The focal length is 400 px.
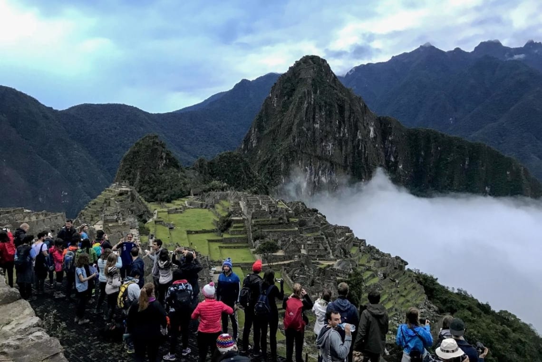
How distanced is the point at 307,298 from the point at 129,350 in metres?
3.25

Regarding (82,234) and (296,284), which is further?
(82,234)

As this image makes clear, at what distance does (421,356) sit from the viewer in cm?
549

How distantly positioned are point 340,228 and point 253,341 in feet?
118

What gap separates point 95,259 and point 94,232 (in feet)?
38.7

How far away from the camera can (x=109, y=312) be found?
8234 millimetres

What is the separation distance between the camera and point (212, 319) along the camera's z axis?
19.5ft

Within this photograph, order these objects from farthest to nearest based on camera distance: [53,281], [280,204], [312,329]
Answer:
[280,204] > [312,329] > [53,281]

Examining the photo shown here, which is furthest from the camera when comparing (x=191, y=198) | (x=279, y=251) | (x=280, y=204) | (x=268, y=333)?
(x=191, y=198)

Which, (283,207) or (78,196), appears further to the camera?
(78,196)

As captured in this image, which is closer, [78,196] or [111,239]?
[111,239]

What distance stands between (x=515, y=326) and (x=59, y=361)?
42442 millimetres

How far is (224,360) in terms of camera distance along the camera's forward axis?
414 cm

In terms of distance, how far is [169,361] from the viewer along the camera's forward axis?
693 centimetres

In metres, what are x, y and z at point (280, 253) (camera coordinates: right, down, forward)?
(0.66, 4.87, 26.94)

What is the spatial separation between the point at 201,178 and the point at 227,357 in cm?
7105

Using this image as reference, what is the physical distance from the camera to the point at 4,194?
196 ft

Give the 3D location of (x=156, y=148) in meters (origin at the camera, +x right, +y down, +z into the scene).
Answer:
(-20.65, -5.88, 72.00)

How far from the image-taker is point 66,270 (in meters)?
8.88

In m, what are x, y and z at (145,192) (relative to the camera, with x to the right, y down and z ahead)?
(-19.28, 1.79, 61.12)

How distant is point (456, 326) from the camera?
16.6 feet

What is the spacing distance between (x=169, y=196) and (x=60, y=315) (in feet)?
161

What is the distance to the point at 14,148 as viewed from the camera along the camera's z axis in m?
71.8
